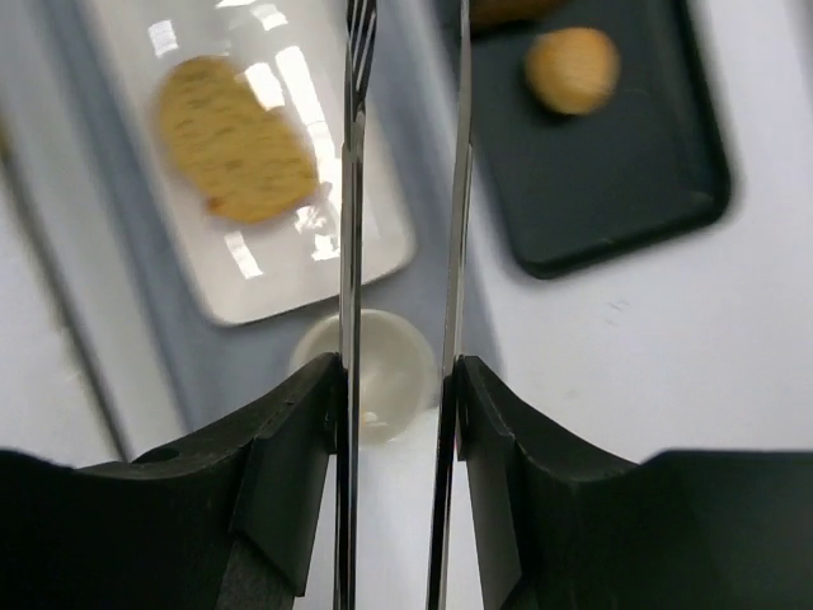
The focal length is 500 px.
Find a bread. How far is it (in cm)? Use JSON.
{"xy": [574, 62], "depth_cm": 38.8}
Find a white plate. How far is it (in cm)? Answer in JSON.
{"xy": [252, 272], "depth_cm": 34.4}
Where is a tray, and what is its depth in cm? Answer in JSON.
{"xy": [607, 183], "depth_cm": 44.2}
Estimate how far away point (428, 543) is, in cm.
39.8
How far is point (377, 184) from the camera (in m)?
0.36
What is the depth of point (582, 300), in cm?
43.6
